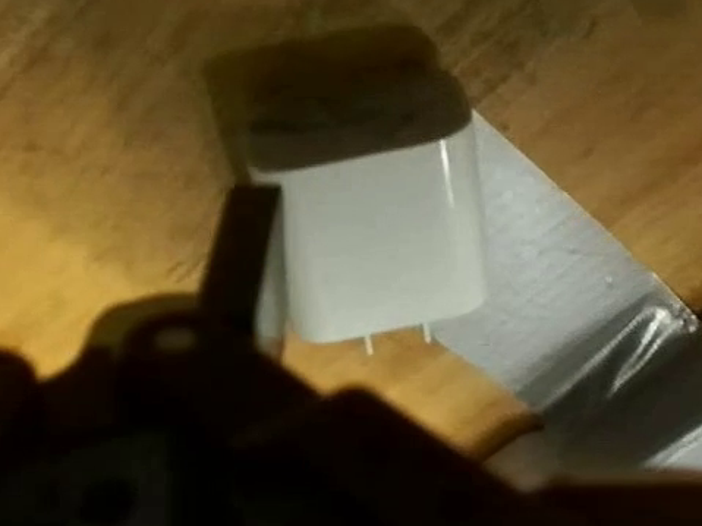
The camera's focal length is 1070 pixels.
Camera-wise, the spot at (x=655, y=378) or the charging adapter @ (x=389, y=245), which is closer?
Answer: The charging adapter @ (x=389, y=245).
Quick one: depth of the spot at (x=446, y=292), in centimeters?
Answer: 21.6 centimeters.
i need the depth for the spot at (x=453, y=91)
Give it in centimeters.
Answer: 20.5 centimeters.
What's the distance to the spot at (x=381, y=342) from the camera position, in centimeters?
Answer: 25.6 centimeters.
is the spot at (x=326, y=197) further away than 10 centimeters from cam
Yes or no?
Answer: Yes.
